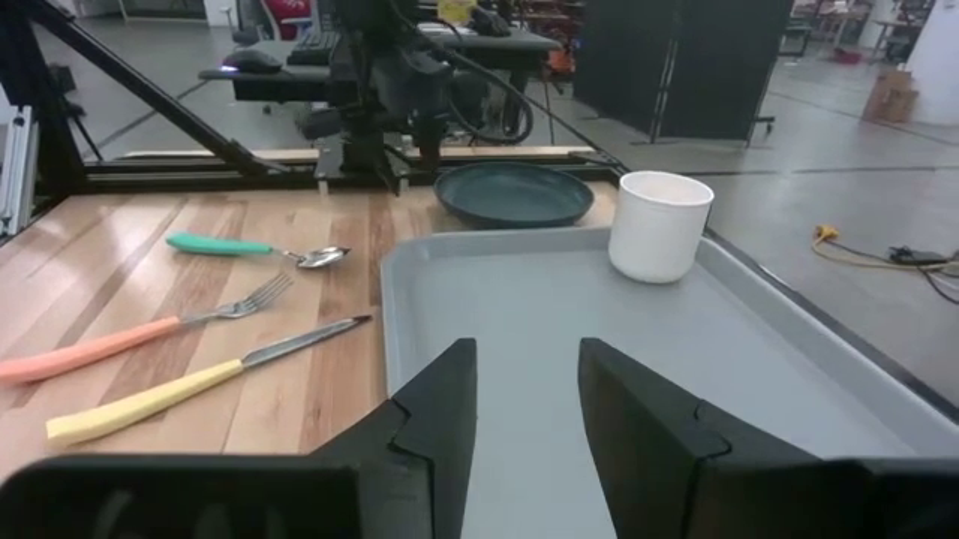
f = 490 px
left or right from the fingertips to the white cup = right
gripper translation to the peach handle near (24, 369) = left by 0.320 meters, then down by 0.120 meters, then forward by 0.185 meters
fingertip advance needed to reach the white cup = 0.326 meters
